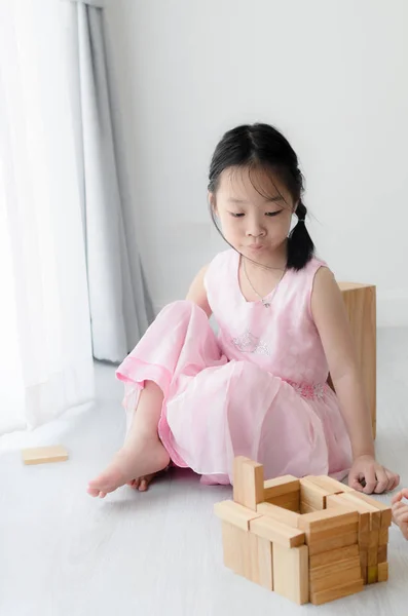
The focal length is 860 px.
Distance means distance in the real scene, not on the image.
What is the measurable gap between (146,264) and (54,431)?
1.41 meters

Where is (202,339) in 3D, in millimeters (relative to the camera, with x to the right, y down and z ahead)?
(-2, 62, 1695)

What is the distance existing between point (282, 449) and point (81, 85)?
4.93 ft

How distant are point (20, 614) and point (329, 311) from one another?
771 mm

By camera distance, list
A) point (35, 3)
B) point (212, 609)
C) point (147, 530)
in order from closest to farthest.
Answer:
point (212, 609) < point (147, 530) < point (35, 3)

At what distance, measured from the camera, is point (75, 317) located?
7.49 feet

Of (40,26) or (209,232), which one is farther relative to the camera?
(209,232)

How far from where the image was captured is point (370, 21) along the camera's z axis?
3059 mm

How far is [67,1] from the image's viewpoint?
2.59 meters

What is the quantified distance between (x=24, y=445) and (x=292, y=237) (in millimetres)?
778

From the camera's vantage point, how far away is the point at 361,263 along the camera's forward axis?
3248 millimetres

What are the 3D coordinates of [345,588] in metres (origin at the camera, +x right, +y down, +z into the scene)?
(0.19, 0.38, 1.16)

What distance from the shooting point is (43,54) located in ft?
7.42

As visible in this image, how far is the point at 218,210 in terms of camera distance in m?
1.62

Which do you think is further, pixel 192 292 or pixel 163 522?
pixel 192 292

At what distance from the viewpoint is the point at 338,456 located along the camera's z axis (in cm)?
164

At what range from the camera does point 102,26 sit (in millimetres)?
2717

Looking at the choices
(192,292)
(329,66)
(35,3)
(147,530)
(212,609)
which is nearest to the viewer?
(212,609)

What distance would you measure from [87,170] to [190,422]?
4.33ft

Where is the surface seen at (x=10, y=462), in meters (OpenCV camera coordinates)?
(-0.41, 0.33, 1.82)

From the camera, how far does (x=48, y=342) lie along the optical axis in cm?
219

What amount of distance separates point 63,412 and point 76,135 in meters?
0.94

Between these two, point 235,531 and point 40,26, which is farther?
point 40,26
